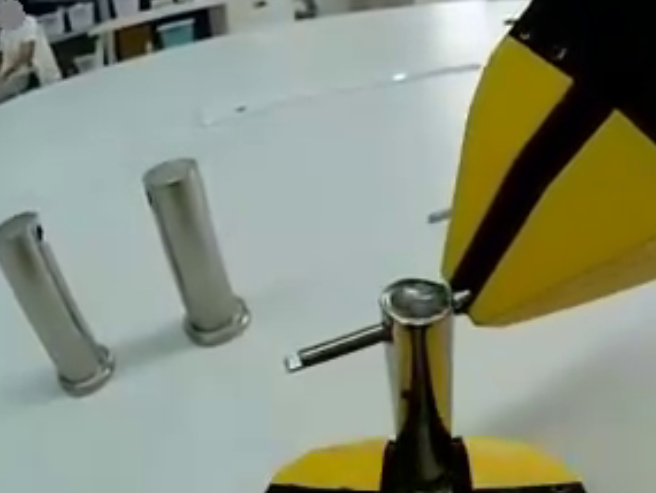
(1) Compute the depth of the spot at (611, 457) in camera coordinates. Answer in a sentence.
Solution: The spot at (611, 457) has a depth from the camera of 11.0 centimetres.
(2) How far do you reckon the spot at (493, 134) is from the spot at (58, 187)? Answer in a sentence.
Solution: As the crow flies, the spot at (493, 134) to the spot at (58, 187) is 34.9 centimetres.
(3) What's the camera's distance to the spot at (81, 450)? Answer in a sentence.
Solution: Looking through the camera, the spot at (81, 450) is about 13.8 centimetres away.
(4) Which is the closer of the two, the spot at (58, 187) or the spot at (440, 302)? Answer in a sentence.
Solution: In the comparison between the spot at (58, 187) and the spot at (440, 302), the closer to the camera is the spot at (440, 302).
